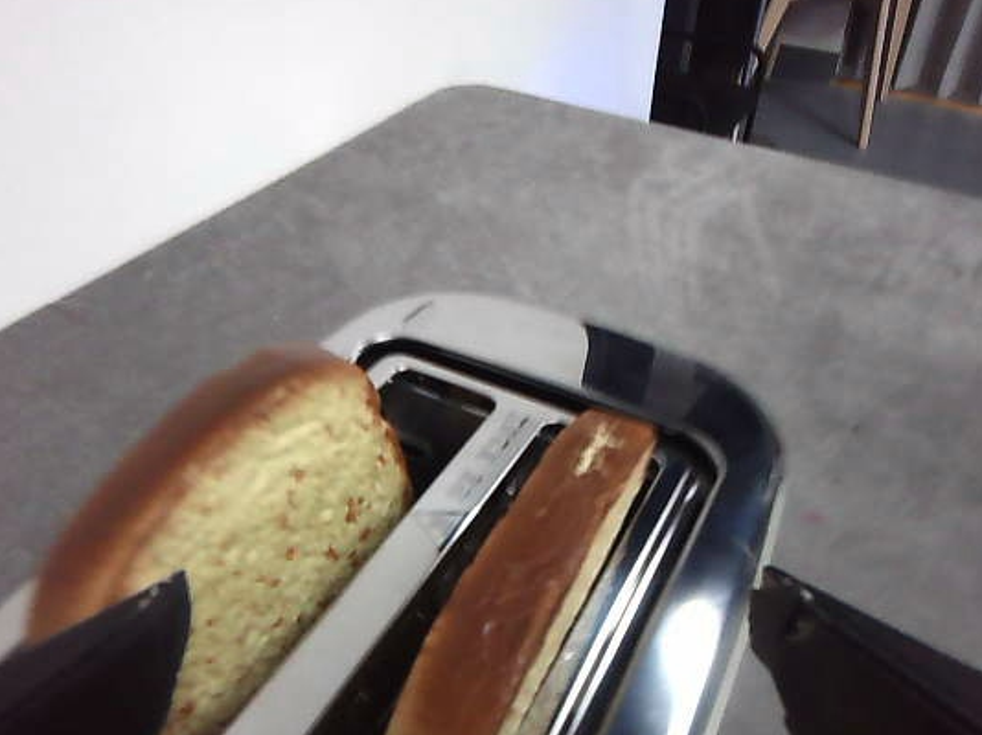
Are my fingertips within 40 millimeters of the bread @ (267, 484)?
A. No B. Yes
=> A
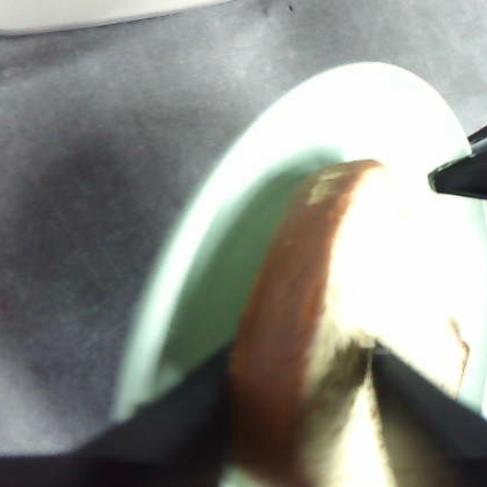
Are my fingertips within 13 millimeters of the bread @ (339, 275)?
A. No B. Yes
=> A
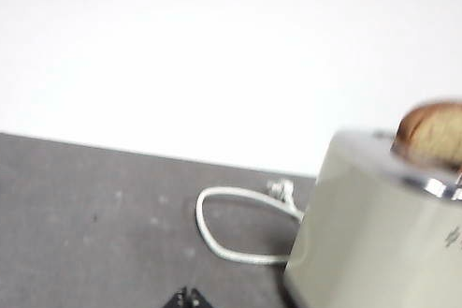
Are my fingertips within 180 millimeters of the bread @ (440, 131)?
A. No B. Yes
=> A
